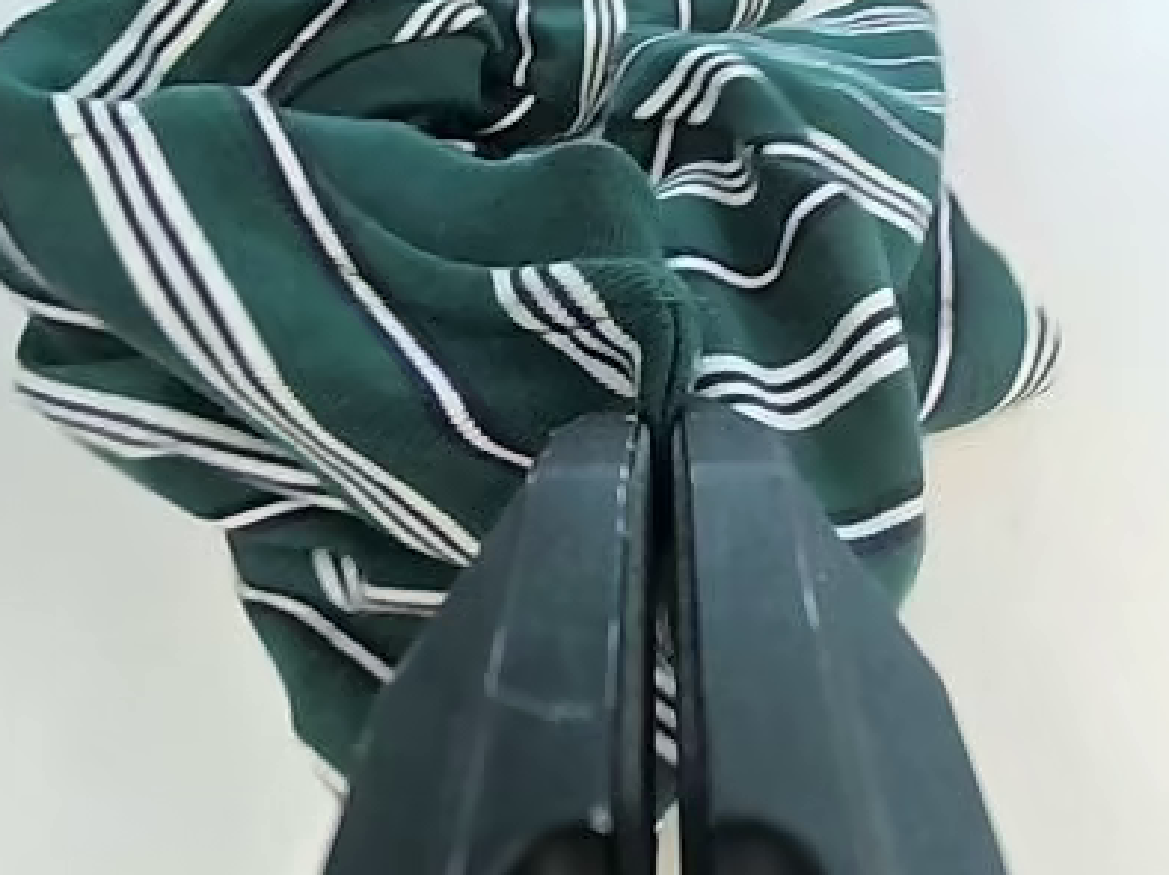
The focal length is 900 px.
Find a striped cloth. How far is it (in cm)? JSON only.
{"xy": [259, 292], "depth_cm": 12.3}
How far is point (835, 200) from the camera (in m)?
0.133
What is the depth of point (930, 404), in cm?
15.7
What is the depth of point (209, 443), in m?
0.138
